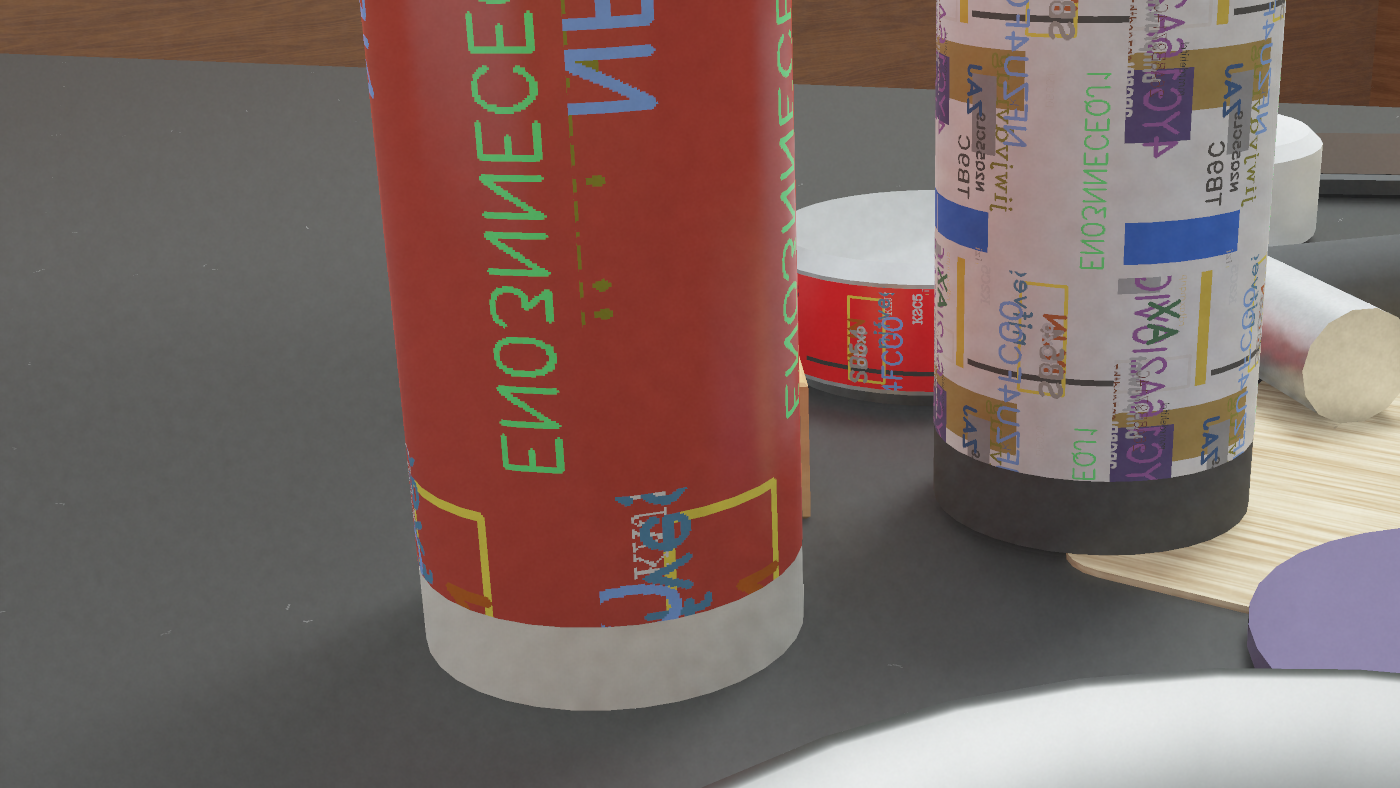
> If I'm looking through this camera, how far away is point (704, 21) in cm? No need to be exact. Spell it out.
twenty-five centimetres
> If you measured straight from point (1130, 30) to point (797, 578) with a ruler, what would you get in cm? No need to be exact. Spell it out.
eleven centimetres
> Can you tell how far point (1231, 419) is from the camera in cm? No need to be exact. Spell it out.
thirty-two centimetres
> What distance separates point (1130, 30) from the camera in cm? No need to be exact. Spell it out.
twenty-nine centimetres
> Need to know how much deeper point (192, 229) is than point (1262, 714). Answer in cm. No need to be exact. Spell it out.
thirty-eight centimetres
